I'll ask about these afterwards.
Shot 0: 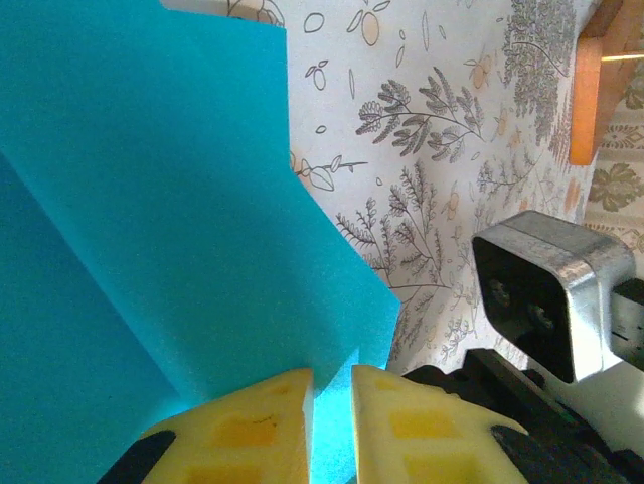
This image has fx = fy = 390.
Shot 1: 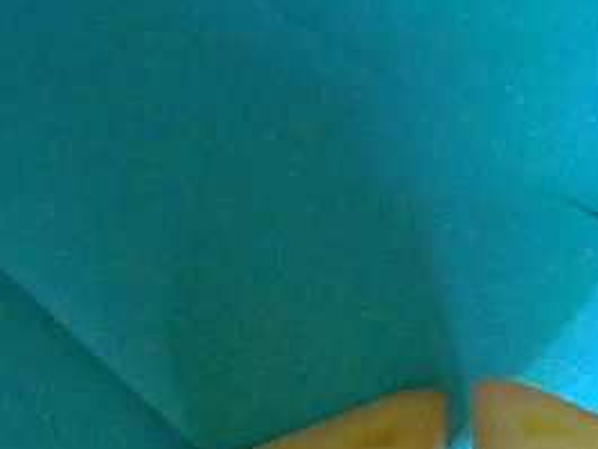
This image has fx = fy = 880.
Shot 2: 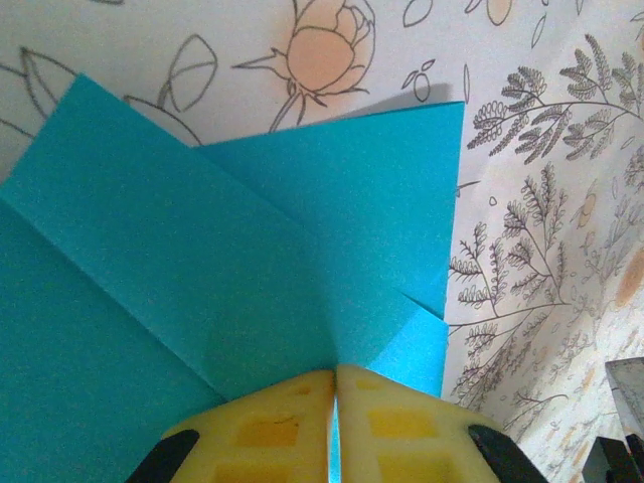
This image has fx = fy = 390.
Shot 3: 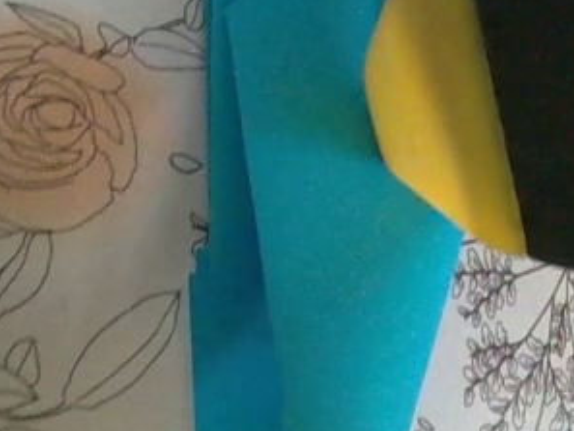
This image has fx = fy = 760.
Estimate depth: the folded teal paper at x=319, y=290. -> 10.9 cm.
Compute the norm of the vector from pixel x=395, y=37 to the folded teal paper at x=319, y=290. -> 4.0 cm.
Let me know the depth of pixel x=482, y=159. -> 7.4 cm.
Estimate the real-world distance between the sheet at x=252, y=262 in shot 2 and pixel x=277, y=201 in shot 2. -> 1.2 cm.
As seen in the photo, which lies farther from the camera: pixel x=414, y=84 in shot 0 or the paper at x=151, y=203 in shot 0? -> Pixel x=414, y=84 in shot 0.
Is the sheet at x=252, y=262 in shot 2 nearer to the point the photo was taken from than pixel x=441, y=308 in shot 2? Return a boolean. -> True
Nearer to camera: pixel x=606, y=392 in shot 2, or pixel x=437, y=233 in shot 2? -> Pixel x=437, y=233 in shot 2.
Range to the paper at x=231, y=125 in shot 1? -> 7.2 cm.
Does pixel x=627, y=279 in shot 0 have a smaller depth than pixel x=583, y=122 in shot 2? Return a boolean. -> True
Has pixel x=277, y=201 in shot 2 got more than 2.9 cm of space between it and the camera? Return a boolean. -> True
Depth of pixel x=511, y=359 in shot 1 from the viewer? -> 9.6 cm.
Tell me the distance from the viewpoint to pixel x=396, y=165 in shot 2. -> 8.1 cm.
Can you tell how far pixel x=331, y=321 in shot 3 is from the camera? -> 11.0 cm.
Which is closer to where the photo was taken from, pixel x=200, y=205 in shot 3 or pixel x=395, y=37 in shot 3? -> Pixel x=395, y=37 in shot 3.
